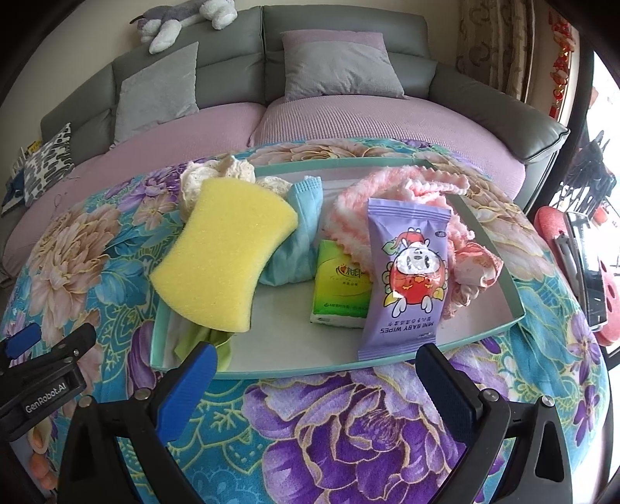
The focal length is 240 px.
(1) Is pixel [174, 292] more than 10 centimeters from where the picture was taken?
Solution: yes
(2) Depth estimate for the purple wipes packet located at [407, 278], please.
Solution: It's about 12.9 centimeters away.
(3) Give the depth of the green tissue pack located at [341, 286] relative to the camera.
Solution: Around 16.2 centimeters.
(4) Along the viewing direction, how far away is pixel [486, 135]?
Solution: It's roughly 47.4 centimeters from the lens.
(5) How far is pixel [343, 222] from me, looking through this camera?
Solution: About 18.6 centimeters.
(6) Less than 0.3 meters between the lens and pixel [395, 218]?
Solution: yes
